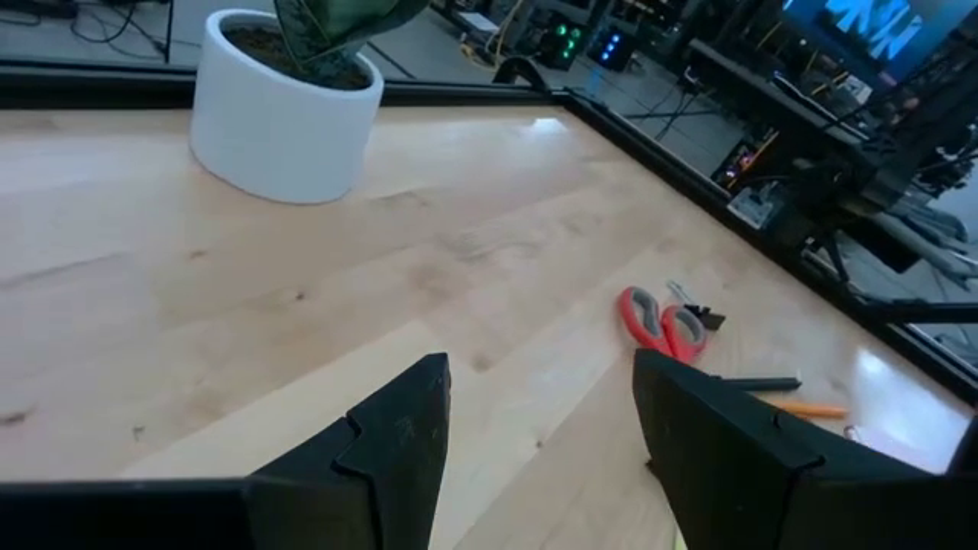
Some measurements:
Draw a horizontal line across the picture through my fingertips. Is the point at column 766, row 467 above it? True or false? False.
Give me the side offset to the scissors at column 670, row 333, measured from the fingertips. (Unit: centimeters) Right: 11.4 centimeters.
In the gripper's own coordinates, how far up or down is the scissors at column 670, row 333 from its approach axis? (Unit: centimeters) Down: 10.0 centimeters.
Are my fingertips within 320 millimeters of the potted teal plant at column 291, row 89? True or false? True.
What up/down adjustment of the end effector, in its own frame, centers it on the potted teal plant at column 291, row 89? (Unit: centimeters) Up: 6.1 centimeters.
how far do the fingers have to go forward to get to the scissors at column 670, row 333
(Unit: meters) 0.220 meters.
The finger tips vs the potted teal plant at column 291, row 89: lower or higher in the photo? Lower.
